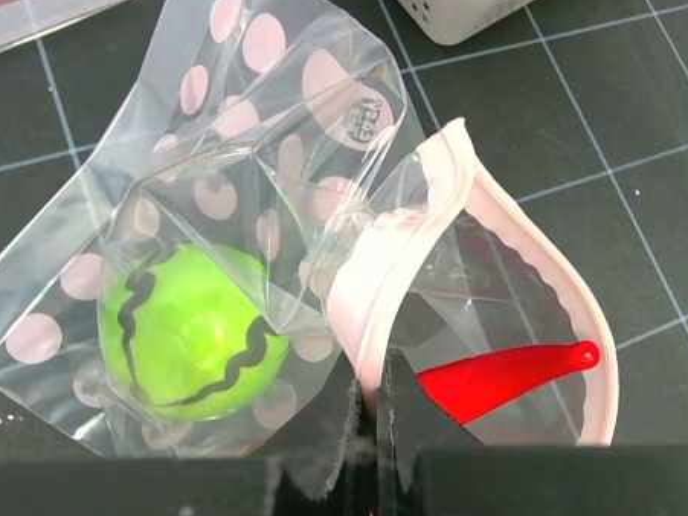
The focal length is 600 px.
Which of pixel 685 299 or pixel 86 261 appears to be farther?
pixel 685 299

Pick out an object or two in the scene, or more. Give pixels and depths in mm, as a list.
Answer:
- zip-top bag (226,119): 378 mm
- green round fruit (197,333): 317 mm
- red chili (508,373): 214 mm

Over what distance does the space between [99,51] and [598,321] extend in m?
0.322

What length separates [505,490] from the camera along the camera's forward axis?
0.104 ft

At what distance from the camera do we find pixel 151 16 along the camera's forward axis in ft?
1.251

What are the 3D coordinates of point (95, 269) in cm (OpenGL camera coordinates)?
(-13.3, -0.6, -33.0)

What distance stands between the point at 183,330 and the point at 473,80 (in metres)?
0.246

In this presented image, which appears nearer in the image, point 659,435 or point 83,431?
point 83,431

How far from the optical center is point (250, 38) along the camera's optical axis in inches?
15.69

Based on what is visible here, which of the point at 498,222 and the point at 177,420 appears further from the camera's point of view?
the point at 177,420

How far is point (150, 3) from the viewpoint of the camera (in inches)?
15.12

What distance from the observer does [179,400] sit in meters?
0.306

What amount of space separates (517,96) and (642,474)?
1.320 ft

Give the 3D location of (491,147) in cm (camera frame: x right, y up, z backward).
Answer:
(9.6, 7.1, -38.6)

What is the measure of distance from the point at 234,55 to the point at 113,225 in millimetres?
135

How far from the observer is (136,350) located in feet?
1.032

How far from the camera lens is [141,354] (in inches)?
12.36

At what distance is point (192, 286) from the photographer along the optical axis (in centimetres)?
33.2
